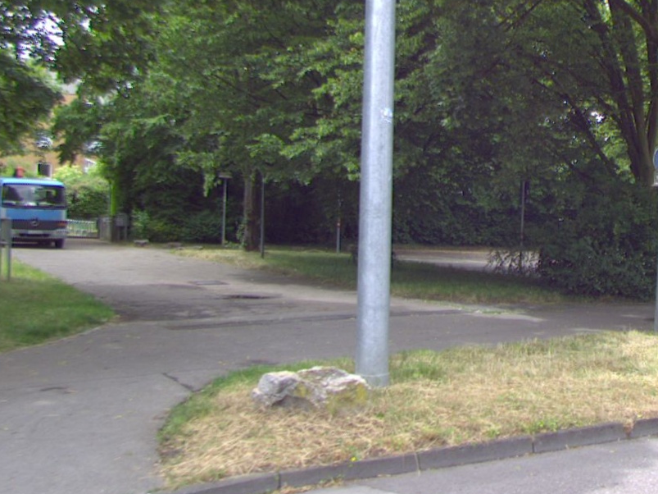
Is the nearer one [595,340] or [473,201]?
[595,340]

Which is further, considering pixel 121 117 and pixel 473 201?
pixel 473 201

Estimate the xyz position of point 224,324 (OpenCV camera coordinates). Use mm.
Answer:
(-1409, 1052, 11927)

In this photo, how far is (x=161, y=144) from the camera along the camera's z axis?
123ft

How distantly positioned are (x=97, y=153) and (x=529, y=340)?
40692mm

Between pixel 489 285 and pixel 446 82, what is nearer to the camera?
pixel 446 82

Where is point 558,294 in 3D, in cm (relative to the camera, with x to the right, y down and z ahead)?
(514, 101, 1768)

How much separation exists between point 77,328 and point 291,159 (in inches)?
375

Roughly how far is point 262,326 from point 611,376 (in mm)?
5446

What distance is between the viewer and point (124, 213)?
130 ft

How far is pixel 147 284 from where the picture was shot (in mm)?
18031

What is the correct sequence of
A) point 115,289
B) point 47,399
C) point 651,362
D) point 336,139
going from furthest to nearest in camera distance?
point 336,139 → point 115,289 → point 651,362 → point 47,399

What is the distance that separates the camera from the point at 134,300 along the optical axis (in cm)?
1501

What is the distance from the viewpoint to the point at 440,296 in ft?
56.5

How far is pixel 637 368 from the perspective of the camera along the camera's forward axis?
843 cm

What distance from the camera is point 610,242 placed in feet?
60.8

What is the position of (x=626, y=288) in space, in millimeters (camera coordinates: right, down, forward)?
(6814, 908, 17850)

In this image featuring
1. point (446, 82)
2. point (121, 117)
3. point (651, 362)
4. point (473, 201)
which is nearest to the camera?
point (651, 362)

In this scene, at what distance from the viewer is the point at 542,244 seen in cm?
1896

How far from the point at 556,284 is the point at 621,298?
5.36ft

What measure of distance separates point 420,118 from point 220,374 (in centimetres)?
1411

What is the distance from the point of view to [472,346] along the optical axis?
9618 millimetres

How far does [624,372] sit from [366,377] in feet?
9.03
